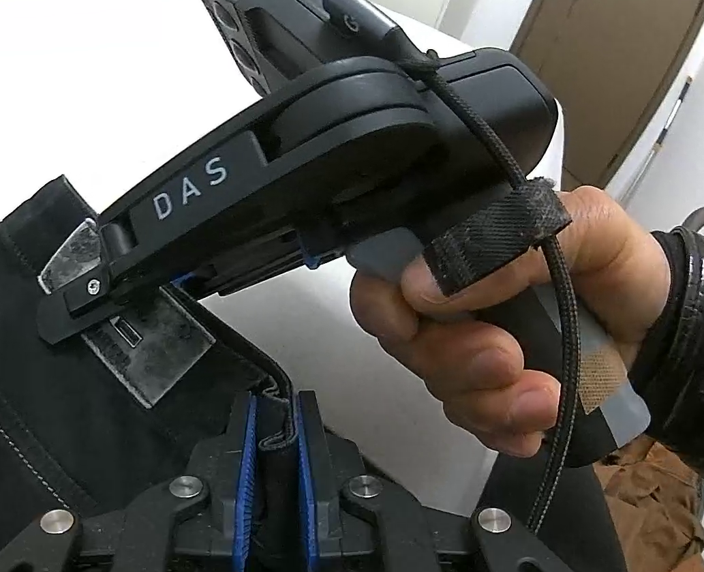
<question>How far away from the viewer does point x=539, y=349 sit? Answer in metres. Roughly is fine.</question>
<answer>It's about 0.11 m away.</answer>
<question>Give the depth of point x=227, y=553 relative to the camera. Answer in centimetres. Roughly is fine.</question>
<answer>Its depth is about 6 cm.</answer>
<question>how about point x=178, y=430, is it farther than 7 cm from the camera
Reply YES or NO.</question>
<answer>YES</answer>
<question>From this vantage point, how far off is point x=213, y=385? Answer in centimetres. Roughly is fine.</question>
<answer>It's 12 cm away.</answer>
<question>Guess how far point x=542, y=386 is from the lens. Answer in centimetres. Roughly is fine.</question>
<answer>About 10 cm.</answer>
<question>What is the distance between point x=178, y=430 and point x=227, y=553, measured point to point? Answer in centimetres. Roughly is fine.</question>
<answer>Roughly 7 cm in a straight line.</answer>
